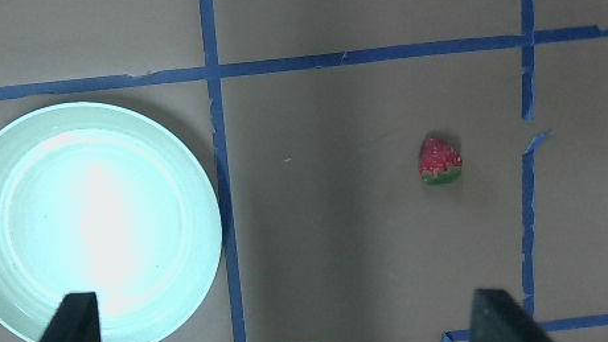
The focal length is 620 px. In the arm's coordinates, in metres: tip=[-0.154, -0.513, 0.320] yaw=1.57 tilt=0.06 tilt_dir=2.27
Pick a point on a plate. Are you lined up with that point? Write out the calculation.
Plate: at (83, 198)
Spot straight below the gripper: (245, 138)
Gap right in the image ≈ -0.125 m
Gap up in the image ≈ -0.042 m
Image right, in the arm's axes = (cos(yaw), sin(yaw)) = (cos(1.57), sin(1.57)) = (0.001, 1.000)
Image up, in the arm's axes = (-sin(yaw), cos(yaw)) = (-1.000, 0.001)
Move = gap right * image right + gap up * image up = -0.125 * (0.001, 1.000) + (-0.042) * (-1.000, 0.001) = (0.042, -0.125) m
Goal = tip + move = (-0.154, -0.513) + (0.042, -0.125) = (-0.112, -0.638) m
Distance to move = sqrt(0.042^2 + (-0.125)^2) = 0.132 m
Lined up (within 0.02 m)? 0.132 >= 0.02, so no
